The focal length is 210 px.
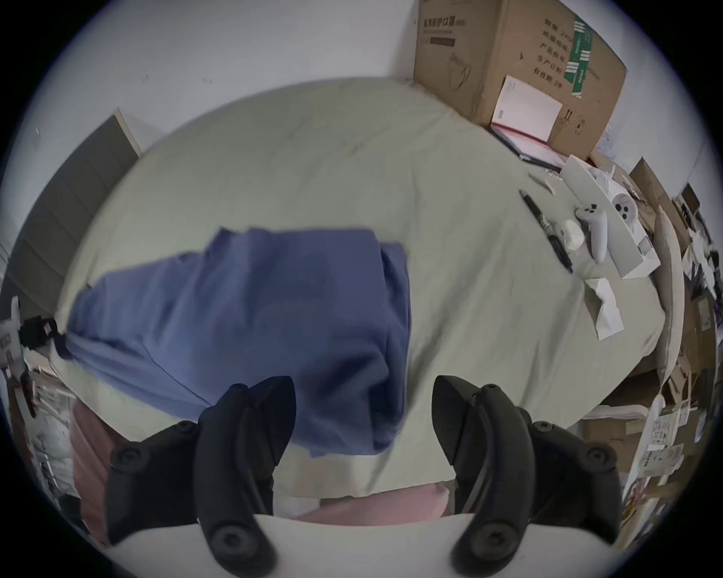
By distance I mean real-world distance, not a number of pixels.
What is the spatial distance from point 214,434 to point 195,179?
42.9 centimetres

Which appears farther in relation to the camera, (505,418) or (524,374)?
(524,374)

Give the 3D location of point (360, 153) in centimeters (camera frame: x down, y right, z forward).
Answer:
(-20.1, -0.2, 27.5)

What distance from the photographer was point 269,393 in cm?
9.7

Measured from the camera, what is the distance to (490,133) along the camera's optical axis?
34.9cm

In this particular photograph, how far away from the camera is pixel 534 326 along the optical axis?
0.527ft

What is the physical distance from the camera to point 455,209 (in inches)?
8.79

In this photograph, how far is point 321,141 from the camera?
298 mm

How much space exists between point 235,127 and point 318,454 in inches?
26.67

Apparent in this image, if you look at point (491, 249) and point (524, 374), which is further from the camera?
point (491, 249)

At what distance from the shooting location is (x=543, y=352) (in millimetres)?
149

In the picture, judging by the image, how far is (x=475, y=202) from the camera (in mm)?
230

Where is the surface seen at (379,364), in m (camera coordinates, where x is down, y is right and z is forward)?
(0.052, 0.013, 0.141)

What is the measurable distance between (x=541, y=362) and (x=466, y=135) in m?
0.42

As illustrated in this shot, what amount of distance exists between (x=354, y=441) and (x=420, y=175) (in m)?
0.30

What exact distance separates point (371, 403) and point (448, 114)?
1.961 ft

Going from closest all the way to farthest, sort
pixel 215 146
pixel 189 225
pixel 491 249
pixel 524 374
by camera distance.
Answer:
pixel 524 374, pixel 491 249, pixel 189 225, pixel 215 146

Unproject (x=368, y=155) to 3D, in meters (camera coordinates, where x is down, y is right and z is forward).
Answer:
(-0.193, 0.010, 0.271)

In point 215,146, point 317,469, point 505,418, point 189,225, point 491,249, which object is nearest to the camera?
point 505,418

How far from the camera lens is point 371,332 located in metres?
0.15

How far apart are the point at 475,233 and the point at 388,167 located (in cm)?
14.5

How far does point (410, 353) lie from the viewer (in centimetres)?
15.8
